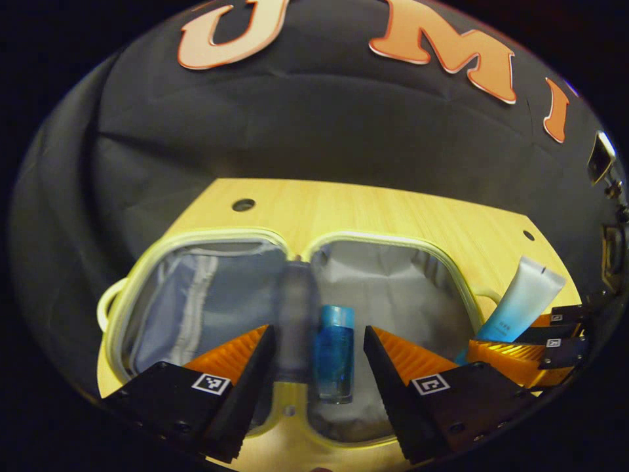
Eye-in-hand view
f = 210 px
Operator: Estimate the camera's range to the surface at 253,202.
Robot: It's about 0.50 metres away.
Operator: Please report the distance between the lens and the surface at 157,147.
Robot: Estimated at 0.42 metres.
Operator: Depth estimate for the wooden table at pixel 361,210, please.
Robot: Roughly 0.49 metres.
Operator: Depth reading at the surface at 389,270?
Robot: Looks like 0.33 metres.
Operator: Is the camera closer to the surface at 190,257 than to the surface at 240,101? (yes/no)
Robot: Yes
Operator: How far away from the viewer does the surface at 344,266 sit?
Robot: Close to 0.34 metres.
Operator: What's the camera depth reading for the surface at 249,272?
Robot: Roughly 0.27 metres from the viewpoint.
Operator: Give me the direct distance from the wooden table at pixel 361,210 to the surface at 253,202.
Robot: Somewhere around 0.27 metres.
